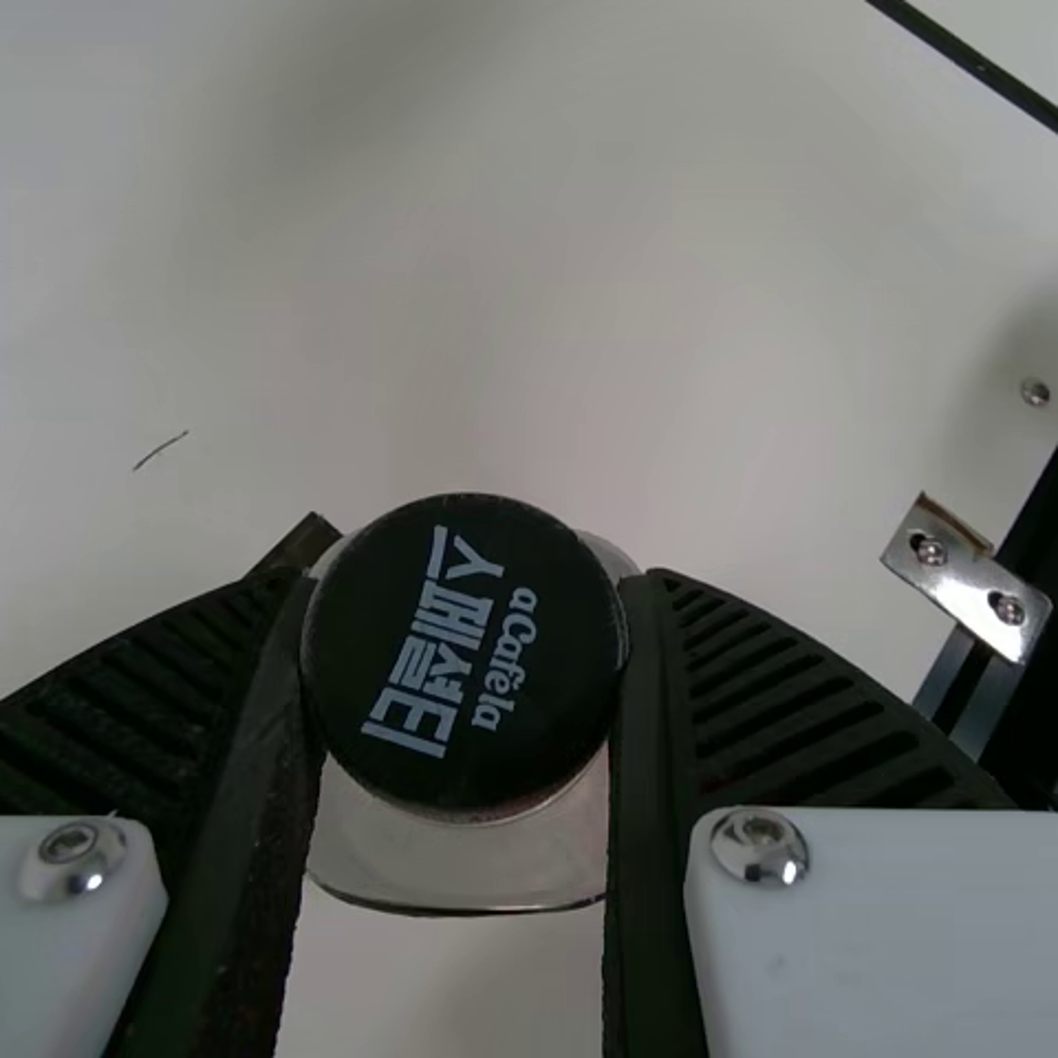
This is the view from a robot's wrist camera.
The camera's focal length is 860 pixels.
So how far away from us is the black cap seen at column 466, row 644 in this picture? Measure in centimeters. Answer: 10.6 cm
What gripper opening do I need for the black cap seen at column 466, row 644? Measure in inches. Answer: 1.6 in
